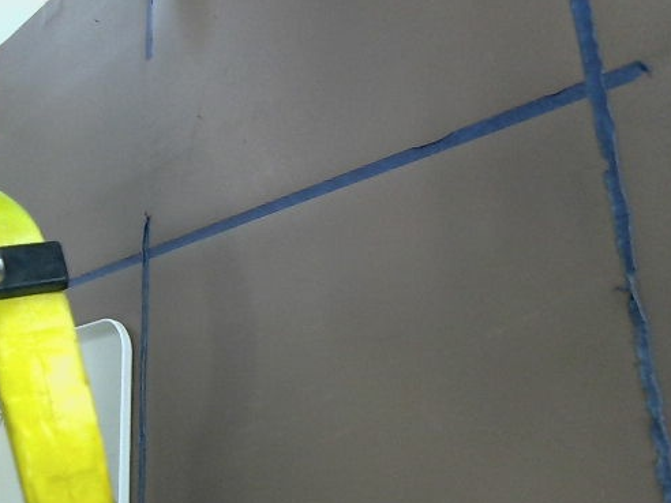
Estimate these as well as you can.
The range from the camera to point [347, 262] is 42.2 cm.
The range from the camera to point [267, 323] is 45.8 cm.
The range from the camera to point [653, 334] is 29.9 cm.
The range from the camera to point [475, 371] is 35.2 cm.
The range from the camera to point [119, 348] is 56.8 cm.
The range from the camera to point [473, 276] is 36.2 cm.
